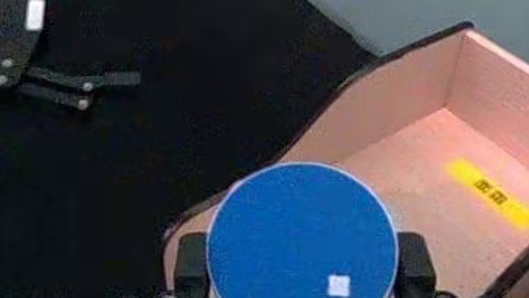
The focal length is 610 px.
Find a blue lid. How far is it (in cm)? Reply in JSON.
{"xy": [303, 241], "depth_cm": 14.8}
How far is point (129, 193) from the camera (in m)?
0.405
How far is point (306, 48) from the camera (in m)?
0.543
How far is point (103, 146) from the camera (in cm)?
43.8
